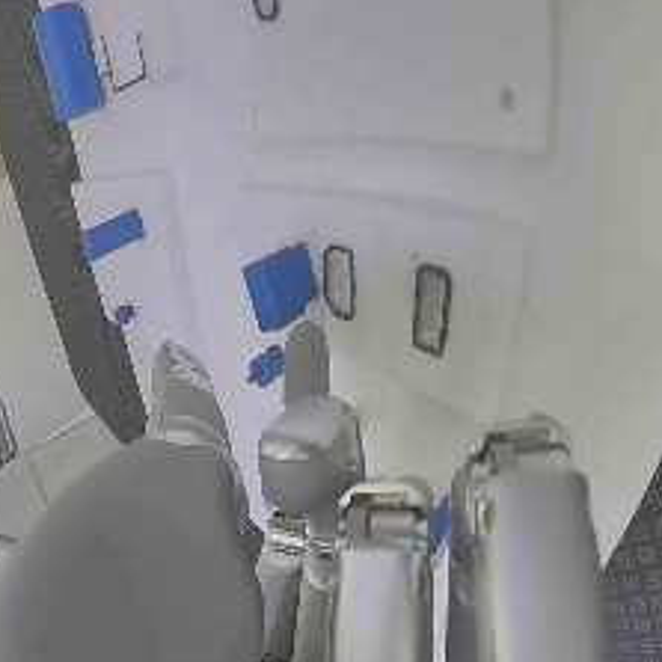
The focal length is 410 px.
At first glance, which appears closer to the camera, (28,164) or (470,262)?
(470,262)

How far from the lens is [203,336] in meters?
0.254

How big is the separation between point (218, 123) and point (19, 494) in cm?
153.9

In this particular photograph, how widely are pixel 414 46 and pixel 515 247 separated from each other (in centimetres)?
5.1

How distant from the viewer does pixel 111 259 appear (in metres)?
0.287

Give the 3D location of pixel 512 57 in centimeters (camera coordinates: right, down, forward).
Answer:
(4.6, -5.5, 9.2)

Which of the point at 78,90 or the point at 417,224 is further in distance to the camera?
the point at 78,90

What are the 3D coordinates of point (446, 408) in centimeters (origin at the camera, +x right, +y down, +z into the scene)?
(4.3, 2.1, 14.8)

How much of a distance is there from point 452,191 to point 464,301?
26 millimetres

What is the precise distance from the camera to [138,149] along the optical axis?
0.226m

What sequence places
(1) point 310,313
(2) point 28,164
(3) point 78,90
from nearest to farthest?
(1) point 310,313 → (3) point 78,90 → (2) point 28,164

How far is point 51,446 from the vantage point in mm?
1364

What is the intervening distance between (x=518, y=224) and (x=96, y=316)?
466 mm

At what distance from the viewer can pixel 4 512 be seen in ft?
3.363

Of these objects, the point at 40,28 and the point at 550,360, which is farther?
the point at 40,28

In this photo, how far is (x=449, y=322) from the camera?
128 mm

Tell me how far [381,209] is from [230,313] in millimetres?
118

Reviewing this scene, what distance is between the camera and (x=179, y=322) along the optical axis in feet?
0.809

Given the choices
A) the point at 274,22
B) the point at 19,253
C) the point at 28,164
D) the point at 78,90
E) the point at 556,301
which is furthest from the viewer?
the point at 19,253

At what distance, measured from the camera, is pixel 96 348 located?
1.612 ft

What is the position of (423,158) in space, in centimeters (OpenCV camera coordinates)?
(2.8, -4.1, 12.0)

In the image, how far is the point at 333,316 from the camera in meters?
0.161

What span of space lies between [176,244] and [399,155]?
0.149 m
